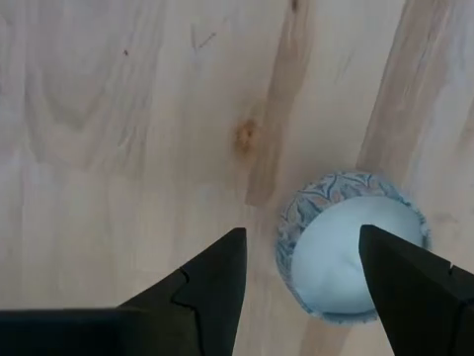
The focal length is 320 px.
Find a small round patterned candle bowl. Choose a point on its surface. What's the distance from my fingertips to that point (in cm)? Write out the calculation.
Where the fingertips would meet: pixel (300, 237), depth ≈ 11.0 cm
Small round patterned candle bowl: pixel (351, 199), depth ≈ 12.5 cm
Ahead = object depth - fingertip depth = 12.5 - 11.0 = 1.5 cm
Right of the fingertips ≈ 2.1 cm
Down from the fingertips ≈ -1.2 cm
Total distance = sqrt(ahead^2 + right^2 + down^2) = sqrt(1.5^2 + 2.1^2 + (-1.2)^2) = 2.8 cm
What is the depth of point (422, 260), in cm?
7.7
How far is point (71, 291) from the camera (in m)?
0.16
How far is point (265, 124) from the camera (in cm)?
14.4
